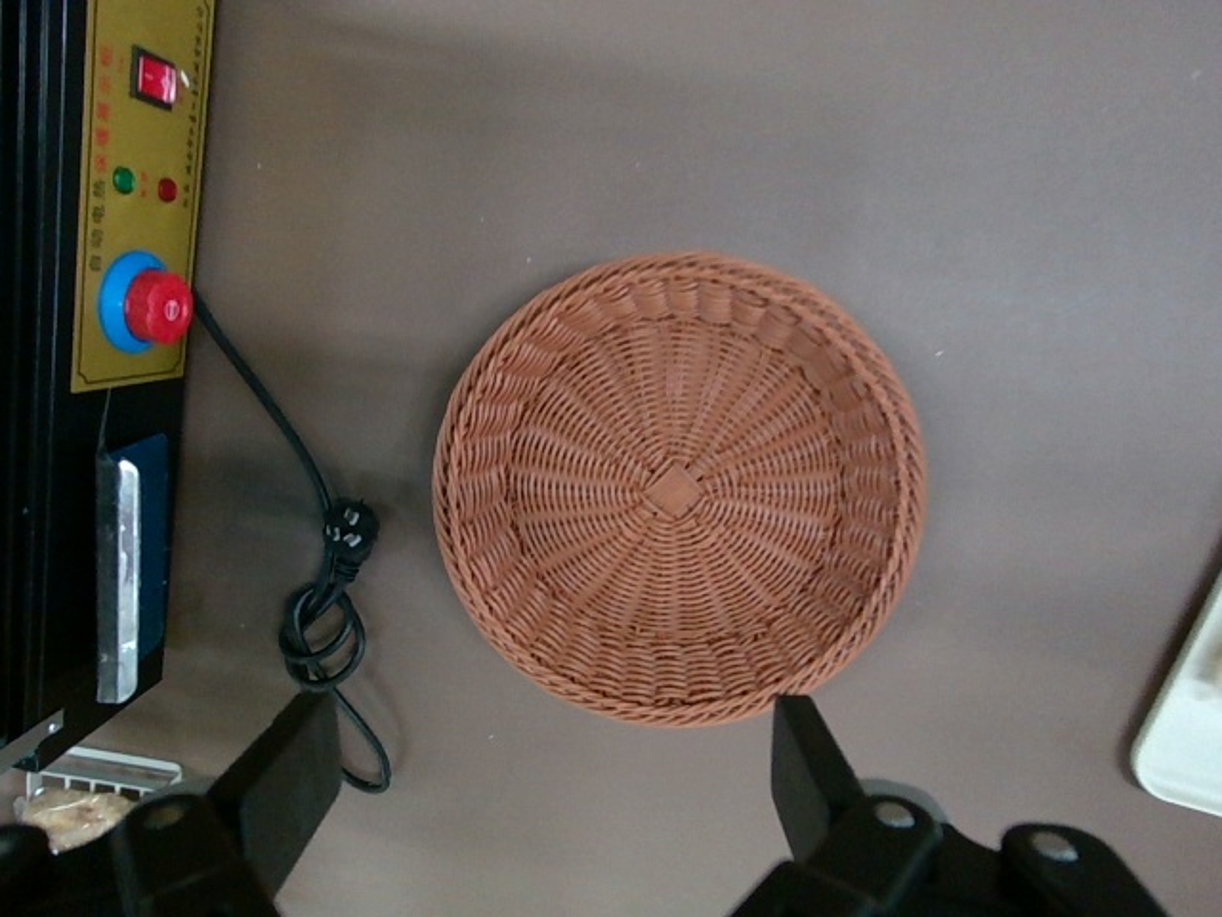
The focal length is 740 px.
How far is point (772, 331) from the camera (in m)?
0.44
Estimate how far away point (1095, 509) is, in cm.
48.4
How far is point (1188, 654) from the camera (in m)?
0.50
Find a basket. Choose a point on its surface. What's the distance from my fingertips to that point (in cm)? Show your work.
Where the fingertips would meet: at (561, 705), depth ≈ 16.3 cm
Basket: at (680, 467), depth ≈ 48.0 cm
Forward = object depth - fingertip depth = 48.0 - 16.3 = 31.7 cm
Right of the fingertips ≈ 5.4 cm
Down from the fingertips ≈ -5.3 cm
Straight-line distance = √(forward² + right² + down²) = √(31.7² + 5.4² + (-5.3)²) = 32.6 cm
